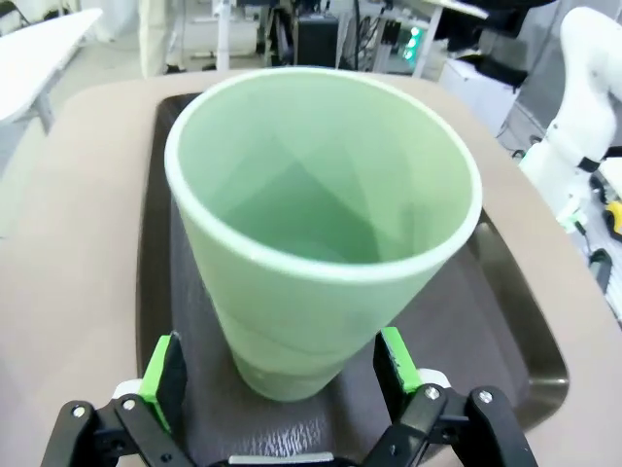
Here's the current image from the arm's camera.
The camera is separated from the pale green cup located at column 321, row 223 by 17.0cm.
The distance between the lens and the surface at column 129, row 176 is 30.2cm.
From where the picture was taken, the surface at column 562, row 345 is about 24.8cm away.
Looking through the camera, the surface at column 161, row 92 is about 40.2cm away.
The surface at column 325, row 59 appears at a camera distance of 22.9cm.
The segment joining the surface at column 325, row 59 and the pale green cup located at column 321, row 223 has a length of 13.5cm.
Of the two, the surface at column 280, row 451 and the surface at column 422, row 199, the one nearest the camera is the surface at column 422, row 199.
